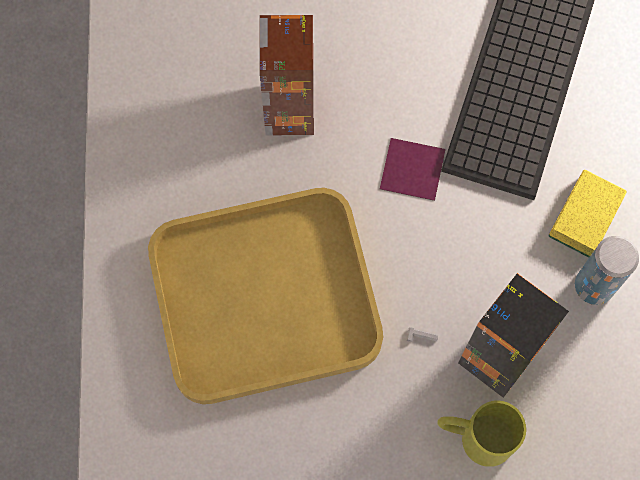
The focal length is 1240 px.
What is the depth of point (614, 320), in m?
1.607
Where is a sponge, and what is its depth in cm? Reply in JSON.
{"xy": [587, 213], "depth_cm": 162.2}
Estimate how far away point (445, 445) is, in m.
1.556
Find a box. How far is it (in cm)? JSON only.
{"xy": [511, 334], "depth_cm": 138.2}
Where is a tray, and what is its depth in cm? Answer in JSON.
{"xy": [264, 295], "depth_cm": 161.3}
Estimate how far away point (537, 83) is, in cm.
169.7
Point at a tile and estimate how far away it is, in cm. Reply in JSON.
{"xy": [412, 169], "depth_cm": 166.9}
